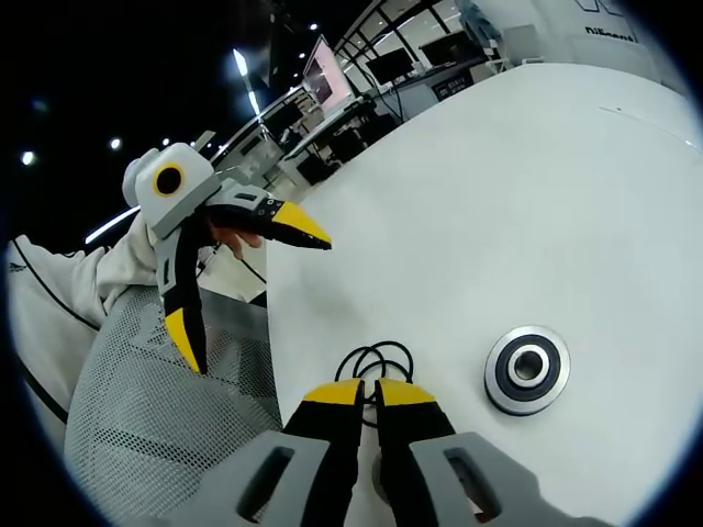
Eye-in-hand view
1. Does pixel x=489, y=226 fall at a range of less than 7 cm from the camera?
No
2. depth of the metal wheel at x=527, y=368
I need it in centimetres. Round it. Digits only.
8
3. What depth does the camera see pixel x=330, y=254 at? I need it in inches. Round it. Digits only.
11
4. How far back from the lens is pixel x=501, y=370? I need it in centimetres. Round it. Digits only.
8
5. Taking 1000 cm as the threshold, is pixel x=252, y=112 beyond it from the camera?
No
